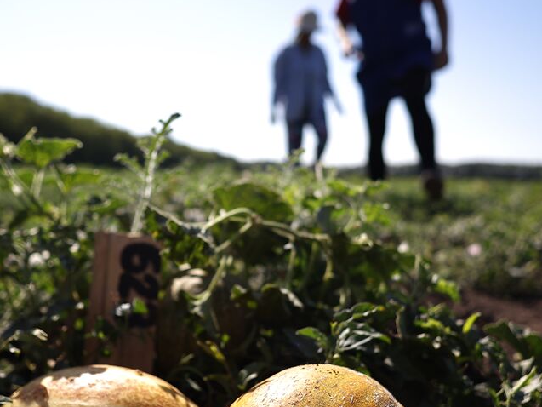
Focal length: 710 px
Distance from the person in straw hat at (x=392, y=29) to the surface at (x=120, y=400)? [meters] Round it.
3.2 m
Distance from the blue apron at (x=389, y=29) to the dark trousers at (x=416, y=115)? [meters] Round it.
0.5 m
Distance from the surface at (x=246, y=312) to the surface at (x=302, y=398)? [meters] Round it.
0.4 m
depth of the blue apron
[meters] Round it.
4.0 m
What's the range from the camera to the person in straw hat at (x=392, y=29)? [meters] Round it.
3.9 m
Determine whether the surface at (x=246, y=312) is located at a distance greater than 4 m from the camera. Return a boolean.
false
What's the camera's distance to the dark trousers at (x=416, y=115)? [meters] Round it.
3.9 m
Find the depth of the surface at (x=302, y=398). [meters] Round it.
1.2 m
